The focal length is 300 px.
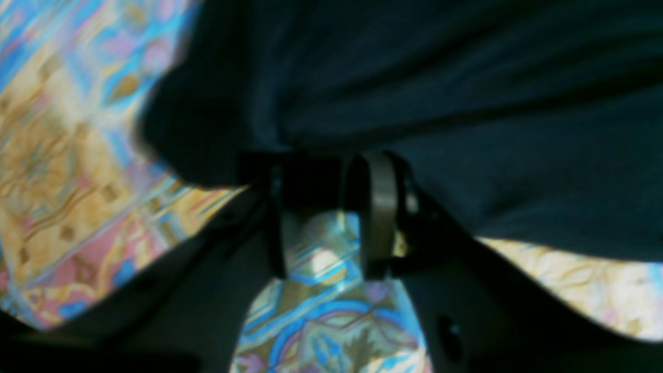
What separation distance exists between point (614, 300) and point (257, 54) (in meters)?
0.178

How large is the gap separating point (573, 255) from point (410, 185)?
85 mm

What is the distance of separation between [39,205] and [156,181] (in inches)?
2.73

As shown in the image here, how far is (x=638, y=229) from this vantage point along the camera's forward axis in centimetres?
11.2

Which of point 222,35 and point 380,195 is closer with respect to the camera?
point 380,195

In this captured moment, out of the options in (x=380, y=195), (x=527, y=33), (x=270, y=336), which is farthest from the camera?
(x=270, y=336)

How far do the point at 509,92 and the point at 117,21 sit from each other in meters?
0.177

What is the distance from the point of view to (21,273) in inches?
6.36

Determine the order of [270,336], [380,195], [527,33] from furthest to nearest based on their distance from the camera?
[270,336], [527,33], [380,195]

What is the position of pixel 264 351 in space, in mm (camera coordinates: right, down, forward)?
(-32, 79, 143)

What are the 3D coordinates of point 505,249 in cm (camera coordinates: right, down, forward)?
(7.3, 2.7, 12.3)

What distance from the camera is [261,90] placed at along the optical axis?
125mm

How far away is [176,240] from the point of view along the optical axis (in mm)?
145

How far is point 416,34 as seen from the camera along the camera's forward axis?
121mm

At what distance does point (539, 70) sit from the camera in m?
0.115

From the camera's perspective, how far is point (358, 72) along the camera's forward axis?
0.414 feet

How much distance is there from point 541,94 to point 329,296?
0.404 feet

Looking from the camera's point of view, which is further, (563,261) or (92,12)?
(92,12)

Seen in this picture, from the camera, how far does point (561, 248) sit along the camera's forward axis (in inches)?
4.64

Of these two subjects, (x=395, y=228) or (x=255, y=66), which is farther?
(x=255, y=66)

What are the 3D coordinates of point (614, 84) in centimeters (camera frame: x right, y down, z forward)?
(10.9, -3.9, 11.0)

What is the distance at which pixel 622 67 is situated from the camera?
109mm

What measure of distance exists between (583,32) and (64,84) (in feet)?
0.756
